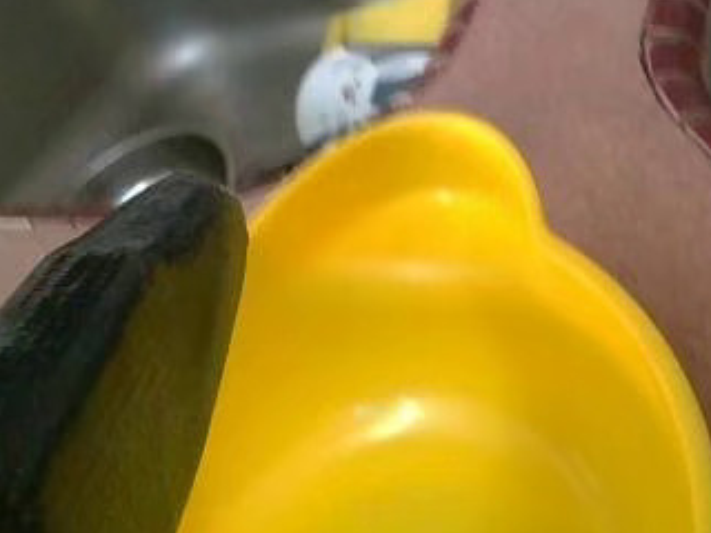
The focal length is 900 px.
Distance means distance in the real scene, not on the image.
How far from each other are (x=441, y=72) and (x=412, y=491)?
15.0 cm

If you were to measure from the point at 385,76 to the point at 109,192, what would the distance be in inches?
8.30

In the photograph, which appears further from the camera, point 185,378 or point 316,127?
point 316,127

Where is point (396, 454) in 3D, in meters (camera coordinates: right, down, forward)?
(0.008, 0.033, 0.166)

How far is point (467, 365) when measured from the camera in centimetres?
15.9

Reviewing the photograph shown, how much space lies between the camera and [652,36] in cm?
24.1

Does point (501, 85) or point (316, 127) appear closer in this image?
point (501, 85)

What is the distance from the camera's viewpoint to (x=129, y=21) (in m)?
0.646

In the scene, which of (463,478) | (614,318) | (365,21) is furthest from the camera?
(365,21)

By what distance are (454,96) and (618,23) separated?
0.053 metres

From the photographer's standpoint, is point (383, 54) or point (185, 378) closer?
point (185, 378)

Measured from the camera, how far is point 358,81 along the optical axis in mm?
448

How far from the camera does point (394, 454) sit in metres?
0.166

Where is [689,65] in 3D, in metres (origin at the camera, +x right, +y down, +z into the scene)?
(0.091, -0.055, 0.232)

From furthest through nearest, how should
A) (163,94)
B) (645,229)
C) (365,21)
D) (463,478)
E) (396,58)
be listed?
(163,94), (365,21), (396,58), (645,229), (463,478)

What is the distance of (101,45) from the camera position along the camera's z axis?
64.6 centimetres

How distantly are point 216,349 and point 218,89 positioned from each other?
0.570 m

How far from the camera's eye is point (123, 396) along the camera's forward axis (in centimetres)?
7.4

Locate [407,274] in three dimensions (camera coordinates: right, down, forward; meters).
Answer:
(0.009, 0.001, 0.159)

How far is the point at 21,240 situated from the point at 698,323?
0.718 ft

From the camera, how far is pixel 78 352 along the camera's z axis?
7.0 cm

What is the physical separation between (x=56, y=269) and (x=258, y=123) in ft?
1.737

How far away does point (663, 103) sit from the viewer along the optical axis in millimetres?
221
